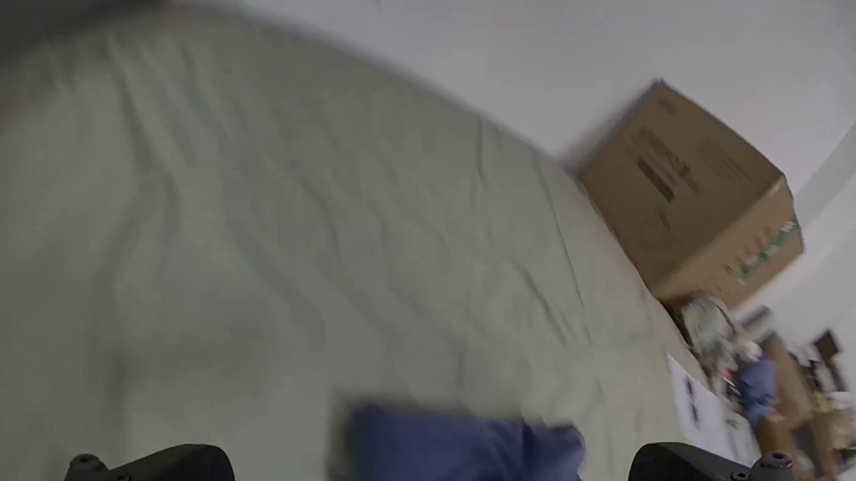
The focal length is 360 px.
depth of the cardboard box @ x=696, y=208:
31 inches.
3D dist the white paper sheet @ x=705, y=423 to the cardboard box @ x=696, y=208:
22 inches.
